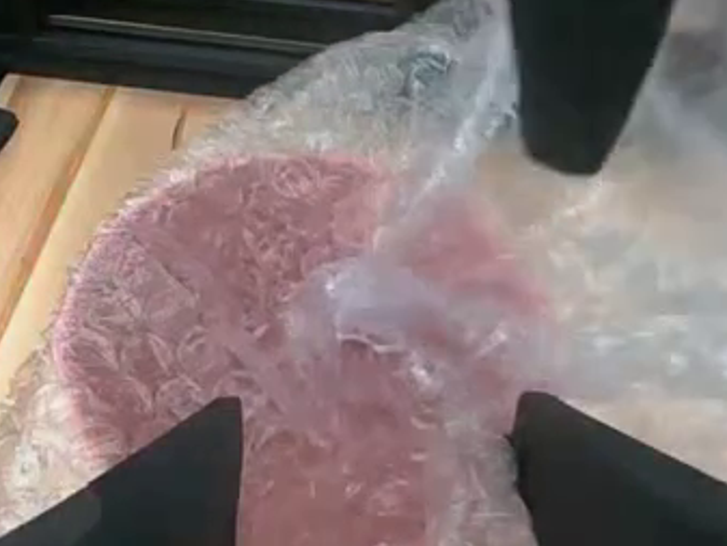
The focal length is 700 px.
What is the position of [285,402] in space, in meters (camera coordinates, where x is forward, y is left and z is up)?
(0.103, 0.012, -0.019)

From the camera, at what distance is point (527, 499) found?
0.102 meters

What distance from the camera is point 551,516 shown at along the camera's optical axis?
94mm

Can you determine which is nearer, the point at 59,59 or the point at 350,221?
the point at 350,221

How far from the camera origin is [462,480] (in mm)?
100

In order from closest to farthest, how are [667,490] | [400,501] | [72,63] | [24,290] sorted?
[667,490]
[400,501]
[24,290]
[72,63]

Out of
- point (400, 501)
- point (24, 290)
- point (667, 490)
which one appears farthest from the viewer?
point (24, 290)

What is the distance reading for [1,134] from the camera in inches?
9.95

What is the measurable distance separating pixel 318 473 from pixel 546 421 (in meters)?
0.033

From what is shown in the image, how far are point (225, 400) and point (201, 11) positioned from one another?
0.824ft

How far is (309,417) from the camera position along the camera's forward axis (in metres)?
0.102

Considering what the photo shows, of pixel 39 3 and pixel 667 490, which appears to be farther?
pixel 39 3

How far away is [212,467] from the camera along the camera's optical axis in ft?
0.271

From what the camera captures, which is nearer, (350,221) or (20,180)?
(350,221)

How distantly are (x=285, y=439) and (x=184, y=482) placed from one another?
0.096 ft

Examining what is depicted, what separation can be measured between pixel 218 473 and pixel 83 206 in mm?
180

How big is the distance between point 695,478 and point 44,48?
0.959ft

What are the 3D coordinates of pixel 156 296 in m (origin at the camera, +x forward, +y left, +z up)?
(0.106, 0.032, -0.004)

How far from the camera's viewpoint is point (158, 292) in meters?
0.106

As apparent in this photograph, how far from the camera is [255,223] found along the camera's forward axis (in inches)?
4.44

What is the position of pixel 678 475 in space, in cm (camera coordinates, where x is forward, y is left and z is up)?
(7.9, -3.5, -2.2)

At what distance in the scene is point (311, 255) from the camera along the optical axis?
11.3 centimetres
